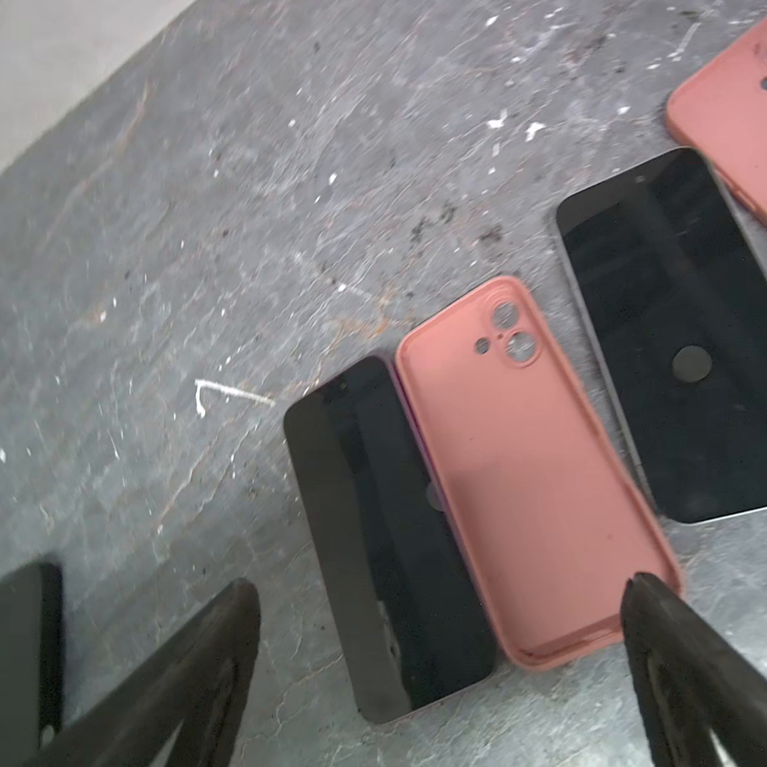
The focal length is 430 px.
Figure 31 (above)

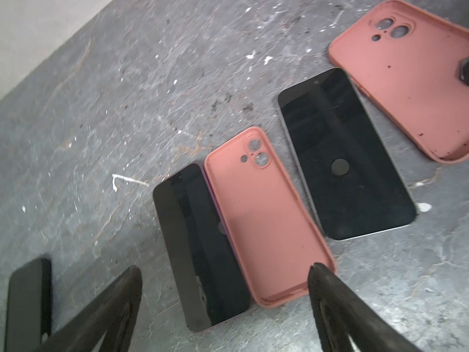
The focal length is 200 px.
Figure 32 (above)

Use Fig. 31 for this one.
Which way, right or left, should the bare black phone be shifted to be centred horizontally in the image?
right
